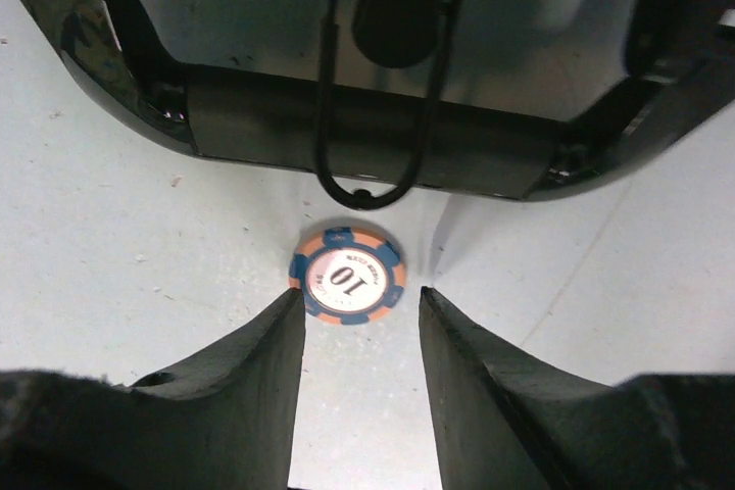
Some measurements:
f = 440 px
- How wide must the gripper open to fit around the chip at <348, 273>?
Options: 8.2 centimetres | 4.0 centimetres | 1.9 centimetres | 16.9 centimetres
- 4.0 centimetres
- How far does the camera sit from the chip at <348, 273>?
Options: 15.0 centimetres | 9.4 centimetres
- 15.0 centimetres
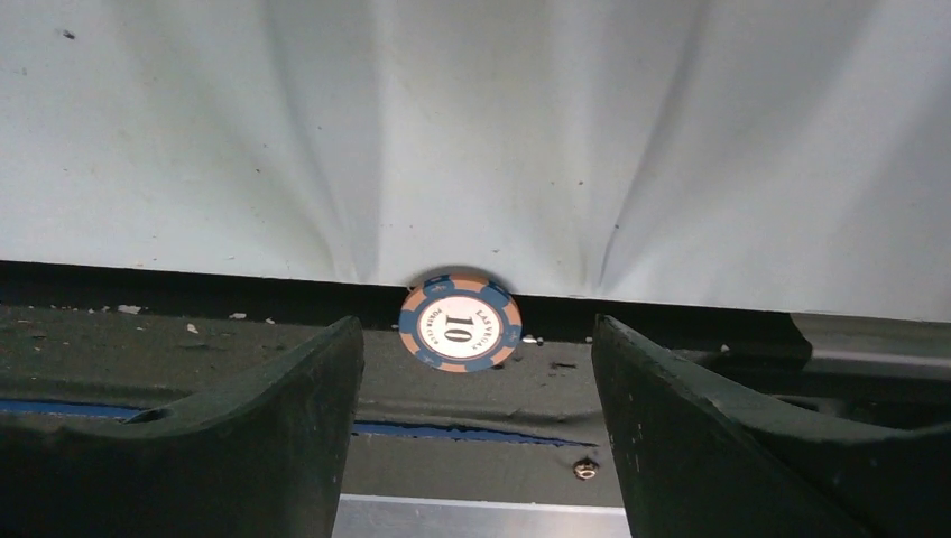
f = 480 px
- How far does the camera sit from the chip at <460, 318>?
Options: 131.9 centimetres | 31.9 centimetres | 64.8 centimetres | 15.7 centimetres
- 15.7 centimetres
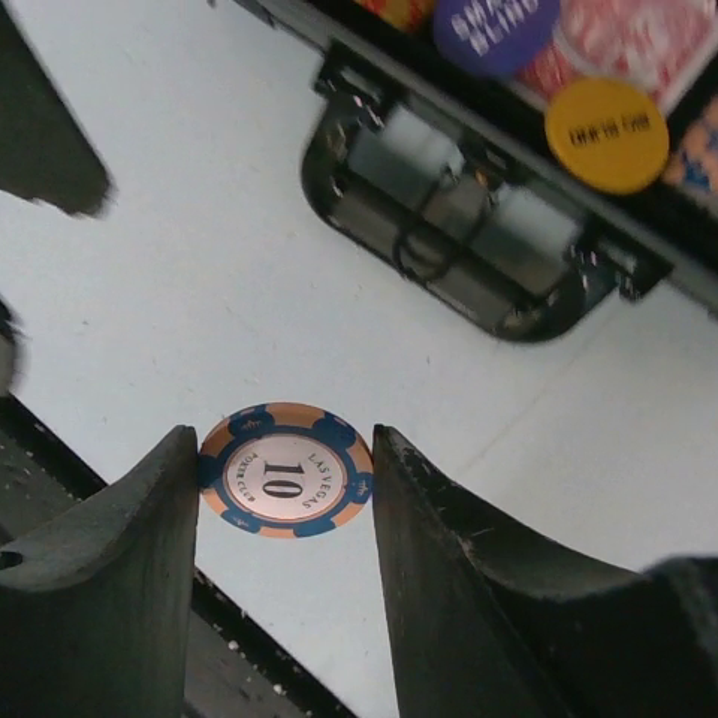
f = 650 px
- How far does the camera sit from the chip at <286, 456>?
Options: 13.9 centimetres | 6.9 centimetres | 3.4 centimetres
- 13.9 centimetres
